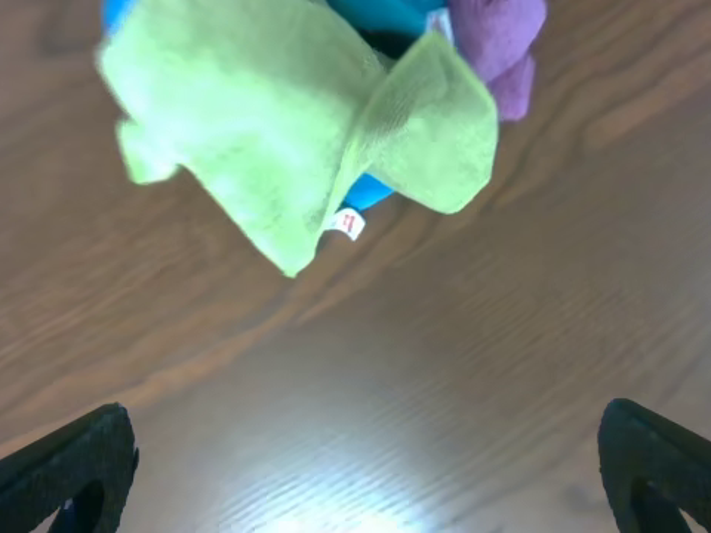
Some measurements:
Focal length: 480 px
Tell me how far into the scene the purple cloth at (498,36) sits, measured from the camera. ~246 millimetres
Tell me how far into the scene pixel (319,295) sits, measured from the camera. ~314 millimetres
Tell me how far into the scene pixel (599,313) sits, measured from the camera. ~305 millimetres
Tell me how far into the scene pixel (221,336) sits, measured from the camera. ~318 millimetres
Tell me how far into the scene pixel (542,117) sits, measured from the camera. ~306 millimetres
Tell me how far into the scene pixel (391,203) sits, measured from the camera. ~311 millimetres
